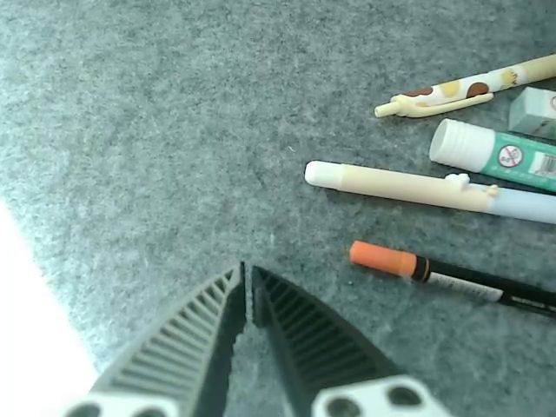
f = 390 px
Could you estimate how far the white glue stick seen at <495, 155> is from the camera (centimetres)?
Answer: 17.0 centimetres
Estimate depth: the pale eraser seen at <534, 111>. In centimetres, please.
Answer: 18.1 centimetres
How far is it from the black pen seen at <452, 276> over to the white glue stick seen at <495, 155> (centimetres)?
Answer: 5.7 centimetres
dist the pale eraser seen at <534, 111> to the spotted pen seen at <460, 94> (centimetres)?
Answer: 3.3 centimetres
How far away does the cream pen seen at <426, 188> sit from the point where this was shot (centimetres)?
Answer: 17.1 centimetres
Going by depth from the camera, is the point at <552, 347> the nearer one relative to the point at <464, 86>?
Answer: yes
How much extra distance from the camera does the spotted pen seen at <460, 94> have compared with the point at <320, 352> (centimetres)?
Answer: 10.2 centimetres
